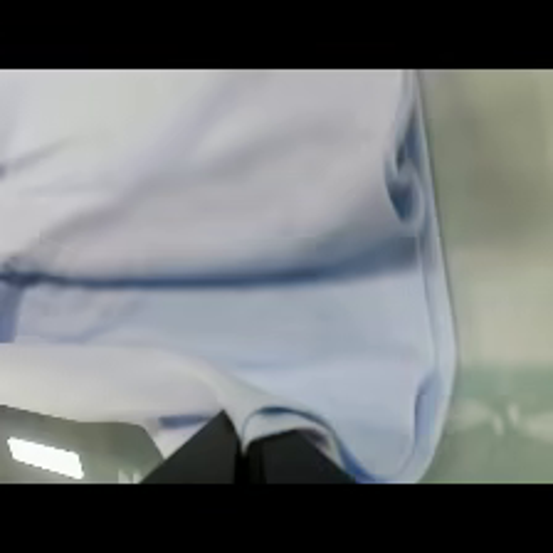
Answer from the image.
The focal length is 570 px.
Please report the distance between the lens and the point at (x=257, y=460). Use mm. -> 165 mm.
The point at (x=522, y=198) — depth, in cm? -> 18.1 cm.
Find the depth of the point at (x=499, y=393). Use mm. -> 203 mm.
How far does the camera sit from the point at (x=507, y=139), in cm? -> 17.9 cm.
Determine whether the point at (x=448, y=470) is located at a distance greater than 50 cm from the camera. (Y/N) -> N.
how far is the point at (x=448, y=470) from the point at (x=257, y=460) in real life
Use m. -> 0.100 m.
